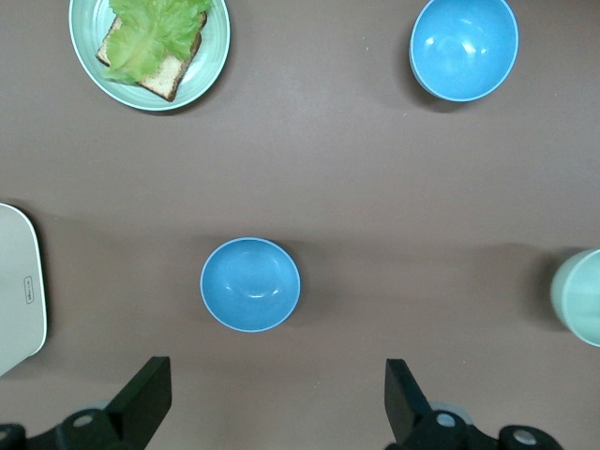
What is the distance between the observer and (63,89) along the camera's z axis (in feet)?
1.59

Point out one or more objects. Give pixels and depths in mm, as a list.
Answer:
- blue bowl (249,285): 534 mm

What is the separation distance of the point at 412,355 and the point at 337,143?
1.148ft

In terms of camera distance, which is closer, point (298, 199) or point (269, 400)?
point (298, 199)

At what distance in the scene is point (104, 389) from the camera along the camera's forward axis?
0.57 m

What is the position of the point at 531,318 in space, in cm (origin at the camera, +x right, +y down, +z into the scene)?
(36.0, 14.1, 56.8)

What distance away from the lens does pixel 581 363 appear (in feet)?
1.92

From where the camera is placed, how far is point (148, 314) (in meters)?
0.55

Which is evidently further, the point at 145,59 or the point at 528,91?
the point at 528,91

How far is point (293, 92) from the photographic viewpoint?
0.50 metres

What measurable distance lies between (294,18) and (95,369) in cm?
59.7

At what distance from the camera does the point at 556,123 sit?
51.2 cm

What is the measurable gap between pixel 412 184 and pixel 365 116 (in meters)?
0.12

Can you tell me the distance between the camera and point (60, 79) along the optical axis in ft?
1.58

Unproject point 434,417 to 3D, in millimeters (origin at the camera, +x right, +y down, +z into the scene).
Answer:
(39, 56, 107)

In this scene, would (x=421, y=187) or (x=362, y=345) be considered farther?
(x=362, y=345)

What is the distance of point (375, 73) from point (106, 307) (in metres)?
0.52

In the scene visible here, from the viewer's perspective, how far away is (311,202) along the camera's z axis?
52.5 cm
